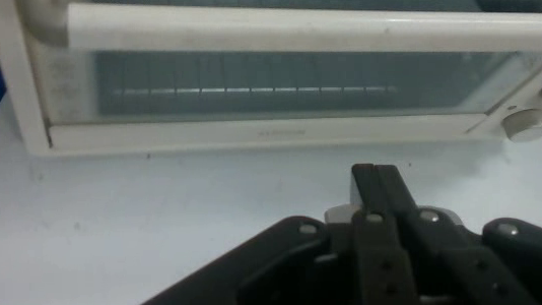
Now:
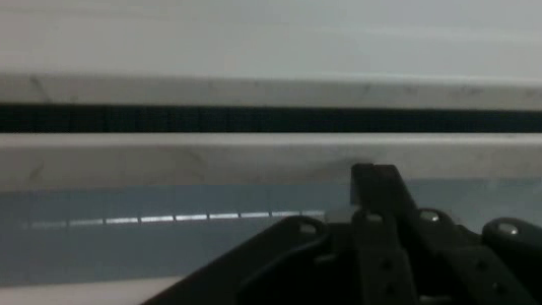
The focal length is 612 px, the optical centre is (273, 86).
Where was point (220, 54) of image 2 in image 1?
out of view
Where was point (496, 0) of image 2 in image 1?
out of view
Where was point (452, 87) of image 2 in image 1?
out of view
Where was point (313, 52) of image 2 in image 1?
out of view
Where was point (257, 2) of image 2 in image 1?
out of view
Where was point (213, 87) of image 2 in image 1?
out of view
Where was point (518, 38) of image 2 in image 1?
out of view
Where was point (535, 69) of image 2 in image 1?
out of view
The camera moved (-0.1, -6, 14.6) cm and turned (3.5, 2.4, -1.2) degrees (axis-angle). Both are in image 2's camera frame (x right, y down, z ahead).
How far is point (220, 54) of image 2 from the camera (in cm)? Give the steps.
Same point in image 1: out of view, so can't triangulate
Depth by eye ≈ 17.9 cm
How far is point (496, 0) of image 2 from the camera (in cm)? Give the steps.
Same point in image 1: out of view, so can't triangulate
Depth by eye ≈ 22.1 cm
